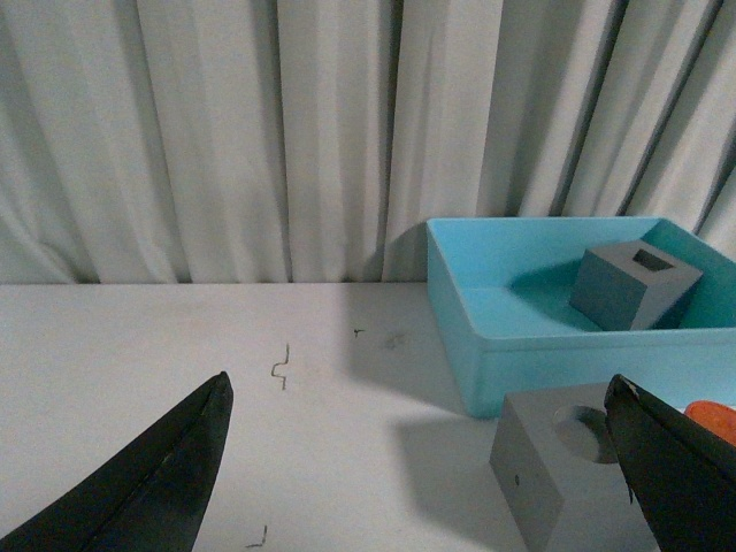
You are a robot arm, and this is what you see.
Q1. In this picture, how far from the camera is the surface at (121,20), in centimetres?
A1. 43.8 centimetres

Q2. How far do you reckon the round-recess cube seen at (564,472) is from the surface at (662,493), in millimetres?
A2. 230 millimetres

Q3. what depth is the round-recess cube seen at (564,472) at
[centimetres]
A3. 28.7 centimetres

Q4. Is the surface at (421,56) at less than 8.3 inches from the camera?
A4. no

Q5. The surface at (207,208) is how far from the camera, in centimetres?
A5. 55.3 centimetres

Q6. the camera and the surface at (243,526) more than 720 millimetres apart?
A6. no

